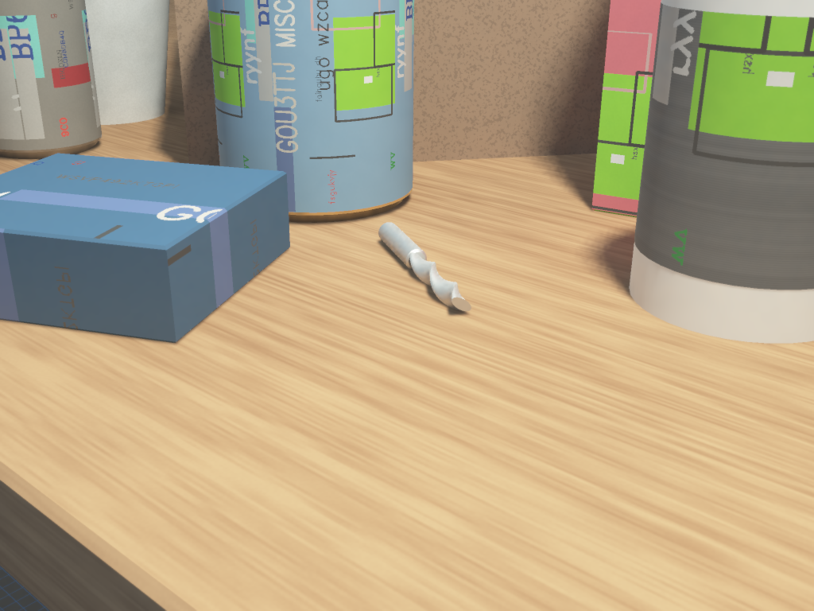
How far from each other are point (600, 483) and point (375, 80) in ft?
0.593

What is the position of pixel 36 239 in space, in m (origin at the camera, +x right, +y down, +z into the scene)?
(-0.095, -0.017, 0.229)

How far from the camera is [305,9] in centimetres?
29.1

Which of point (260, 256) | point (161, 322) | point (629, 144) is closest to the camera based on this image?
point (161, 322)

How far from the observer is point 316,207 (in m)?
0.317

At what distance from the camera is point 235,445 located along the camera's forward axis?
186mm

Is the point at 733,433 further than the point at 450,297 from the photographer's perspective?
No

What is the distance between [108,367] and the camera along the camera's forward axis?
21.8 centimetres

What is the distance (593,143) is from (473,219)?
0.120 metres

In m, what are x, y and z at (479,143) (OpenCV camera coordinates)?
(0.033, -0.074, 0.409)

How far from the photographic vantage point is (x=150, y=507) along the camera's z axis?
0.546 feet

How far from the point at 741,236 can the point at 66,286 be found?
17.2 centimetres

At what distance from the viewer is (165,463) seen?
0.180 m

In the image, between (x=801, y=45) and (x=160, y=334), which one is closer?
(x=801, y=45)

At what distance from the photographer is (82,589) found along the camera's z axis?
6.53 inches

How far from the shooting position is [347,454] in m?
0.183

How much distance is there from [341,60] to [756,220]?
0.146 m
